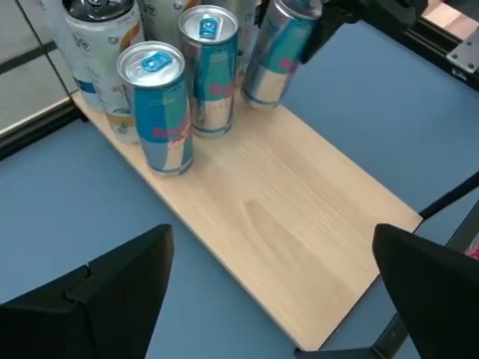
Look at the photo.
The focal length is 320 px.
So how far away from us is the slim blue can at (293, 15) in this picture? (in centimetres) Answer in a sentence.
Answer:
The slim blue can at (293, 15) sits 27.5 centimetres from the camera.
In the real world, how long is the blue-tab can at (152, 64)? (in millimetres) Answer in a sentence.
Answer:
The estimate for the length of the blue-tab can at (152, 64) is 138 millimetres.
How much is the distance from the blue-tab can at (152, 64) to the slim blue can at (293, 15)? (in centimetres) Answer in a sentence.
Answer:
A straight line from the blue-tab can at (152, 64) to the slim blue can at (293, 15) would be 12.7 centimetres long.
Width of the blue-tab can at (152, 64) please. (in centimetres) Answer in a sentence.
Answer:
The real-world width of the blue-tab can at (152, 64) is close to 4.7 centimetres.
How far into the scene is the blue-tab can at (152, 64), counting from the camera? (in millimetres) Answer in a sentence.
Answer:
The camera sees the blue-tab can at (152, 64) at a depth of 255 millimetres.
